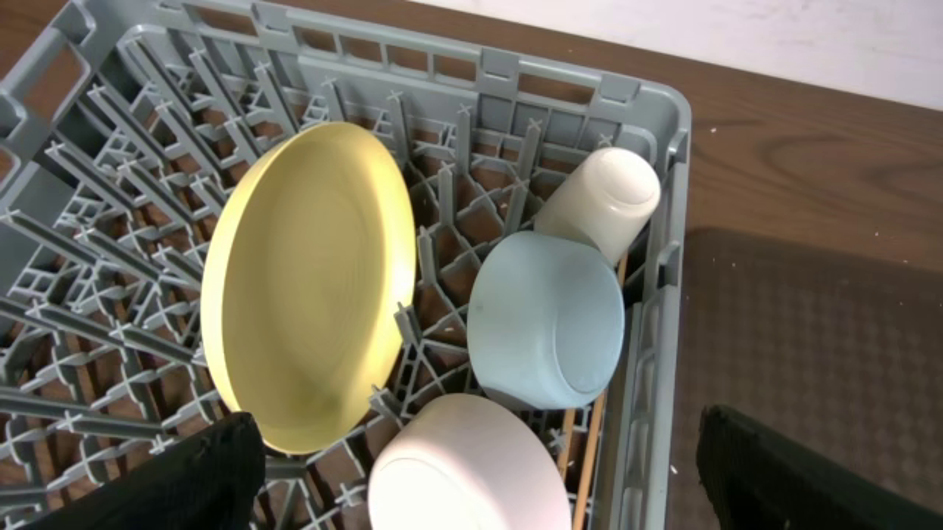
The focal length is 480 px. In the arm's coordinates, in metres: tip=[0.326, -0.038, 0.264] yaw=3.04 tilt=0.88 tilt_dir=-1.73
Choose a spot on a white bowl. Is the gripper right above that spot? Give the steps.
White bowl: at (470, 471)
Where the gripper would land: (448, 460)
Gap right in the picture ≈ 0.011 m
Gap up in the picture ≈ -0.005 m
Picture right, in the arm's axes = (cos(yaw), sin(yaw)) = (cos(3.04), sin(3.04)) = (-0.995, 0.101)
Picture up, in the arm's axes = (-sin(yaw), cos(yaw)) = (-0.101, -0.995)
Move = gap right × picture right + gap up × picture up = 0.011 × (-0.995, 0.101) + (-0.005) × (-0.101, -0.995) = (-0.010, 0.006) m
New position = tip + move = (0.326, -0.038) + (-0.010, 0.006) = (0.316, -0.032) m
Length of the move = √((-0.010)² + 0.006²) = 0.012 m
Lined up (within 0.02 m)? 0.012 < 0.02, so yes
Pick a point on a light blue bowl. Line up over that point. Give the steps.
Light blue bowl: at (548, 318)
Where the gripper would land: (448, 460)
Gap right in the picture ≈ 0.052 m
Gap up in the picture ≈ 0.072 m
Picture right, in the arm's axes = (cos(yaw), sin(yaw)) = (cos(3.04), sin(3.04)) = (-0.995, 0.101)
Picture up, in the arm's axes = (-sin(yaw), cos(yaw)) = (-0.101, -0.995)
Move = gap right × picture right + gap up × picture up = 0.052 × (-0.995, 0.101) + 0.072 × (-0.101, -0.995) = (-0.059, -0.066) m
New position = tip + move = (0.326, -0.038) + (-0.059, -0.066) = (0.267, -0.104) m
Length of the move = √((-0.059)² + (-0.066)²) = 0.089 m
Lined up already (within 0.02 m)? 0.089 ≥ 0.02, so no
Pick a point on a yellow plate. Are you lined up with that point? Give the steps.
Yellow plate: at (308, 280)
Where the gripper would land: (448, 460)
Gap right in the picture ≈ -0.084 m
Gap up in the picture ≈ 0.097 m
Picture right, in the arm's axes = (cos(yaw), sin(yaw)) = (cos(3.04), sin(3.04)) = (-0.995, 0.101)
Picture up, in the arm's axes = (-sin(yaw), cos(yaw)) = (-0.101, -0.995)
Move = gap right × picture right + gap up × picture up = -0.084 × (-0.995, 0.101) + 0.097 × (-0.101, -0.995) = (0.074, -0.105) m
New position = tip + move = (0.326, -0.038) + (0.074, -0.105) = (0.400, -0.143) m
Length of the move = √(0.074² + (-0.105)²) = 0.128 m
Lined up (within 0.02 m)? 0.128 ≥ 0.02, so no
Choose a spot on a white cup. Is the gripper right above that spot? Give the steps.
White cup: at (607, 199)
Where the gripper would land: (448, 460)
Gap right in the picture ≈ 0.101 m
Gap up in the picture ≈ 0.162 m
Picture right, in the arm's axes = (cos(yaw), sin(yaw)) = (cos(3.04), sin(3.04)) = (-0.995, 0.101)
Picture up, in the arm's axes = (-sin(yaw), cos(yaw)) = (-0.101, -0.995)
Move = gap right × picture right + gap up × picture up = 0.101 × (-0.995, 0.101) + 0.162 × (-0.101, -0.995) = (-0.117, -0.151) m
New position = tip + move = (0.326, -0.038) + (-0.117, -0.151) = (0.209, -0.189) m
Length of the move = √((-0.117)² + (-0.151)²) = 0.191 m
Lined up (within 0.02 m)? 0.191 ≥ 0.02, so no
